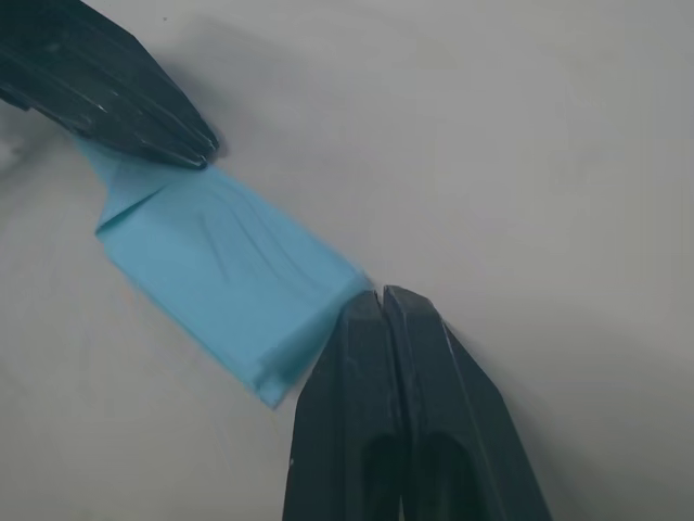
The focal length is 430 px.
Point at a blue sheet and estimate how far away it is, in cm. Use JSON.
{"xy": [252, 284], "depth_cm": 10.4}
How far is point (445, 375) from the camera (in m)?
0.065
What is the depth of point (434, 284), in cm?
10.2
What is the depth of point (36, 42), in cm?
11.6
